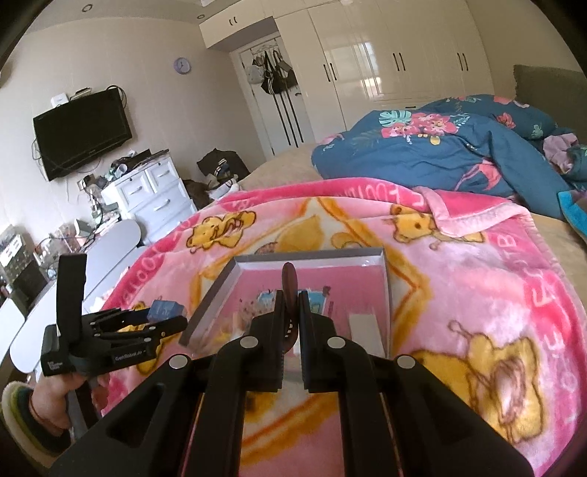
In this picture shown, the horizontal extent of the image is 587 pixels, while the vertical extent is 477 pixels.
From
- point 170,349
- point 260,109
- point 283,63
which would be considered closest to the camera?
point 170,349

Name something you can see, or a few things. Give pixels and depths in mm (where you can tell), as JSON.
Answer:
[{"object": "blue box", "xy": [166, 311], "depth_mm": 219}, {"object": "tray", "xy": [308, 255], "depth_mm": 414}, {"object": "brown hair clip", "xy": [289, 285]}, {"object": "white dresser", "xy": [152, 200], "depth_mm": 1319}]

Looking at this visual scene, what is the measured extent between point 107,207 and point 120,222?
0.166 metres

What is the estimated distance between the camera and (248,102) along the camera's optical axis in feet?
9.822

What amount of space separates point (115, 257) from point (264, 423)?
1.272 m

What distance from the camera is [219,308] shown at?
0.392 meters

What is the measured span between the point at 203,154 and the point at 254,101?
4.733 feet

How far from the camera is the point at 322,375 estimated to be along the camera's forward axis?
0.064m

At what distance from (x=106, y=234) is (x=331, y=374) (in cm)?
139.0

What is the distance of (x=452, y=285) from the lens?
0.917 feet

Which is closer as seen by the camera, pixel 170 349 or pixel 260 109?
pixel 170 349

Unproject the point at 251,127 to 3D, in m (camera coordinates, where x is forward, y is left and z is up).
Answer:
(3.130, 0.633, 1.695)

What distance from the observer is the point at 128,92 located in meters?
1.235

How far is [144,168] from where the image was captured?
124.2 centimetres

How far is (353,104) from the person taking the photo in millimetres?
2163

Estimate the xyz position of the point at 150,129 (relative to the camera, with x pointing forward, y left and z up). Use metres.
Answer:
(1.548, 1.260, 0.973)

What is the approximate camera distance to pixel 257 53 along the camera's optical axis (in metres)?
2.454

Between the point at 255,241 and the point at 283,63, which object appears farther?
the point at 283,63
